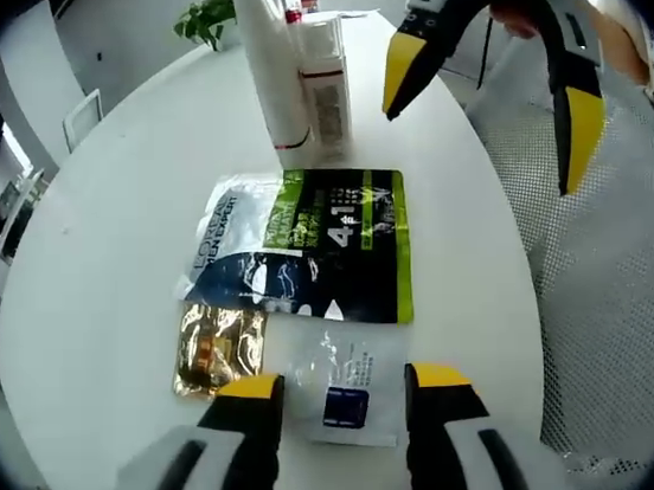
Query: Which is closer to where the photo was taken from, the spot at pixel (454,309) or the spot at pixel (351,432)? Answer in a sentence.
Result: In the depth comparison of the spot at pixel (454,309) and the spot at pixel (351,432), the closer one is the spot at pixel (351,432).
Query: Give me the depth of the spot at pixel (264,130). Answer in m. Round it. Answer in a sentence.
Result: Along the camera's viewing axis, the spot at pixel (264,130) is 0.25 m out.
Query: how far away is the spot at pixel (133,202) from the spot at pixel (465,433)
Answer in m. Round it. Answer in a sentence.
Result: The real-world distance between the spot at pixel (465,433) and the spot at pixel (133,202) is approximately 0.33 m.
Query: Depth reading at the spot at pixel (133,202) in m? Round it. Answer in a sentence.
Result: The camera sees the spot at pixel (133,202) at a depth of 0.22 m.
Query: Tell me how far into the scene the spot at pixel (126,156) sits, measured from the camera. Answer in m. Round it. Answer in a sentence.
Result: The depth at the spot at pixel (126,156) is 0.30 m.
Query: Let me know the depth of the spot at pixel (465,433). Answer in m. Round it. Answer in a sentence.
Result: The camera is separated from the spot at pixel (465,433) by 0.05 m.
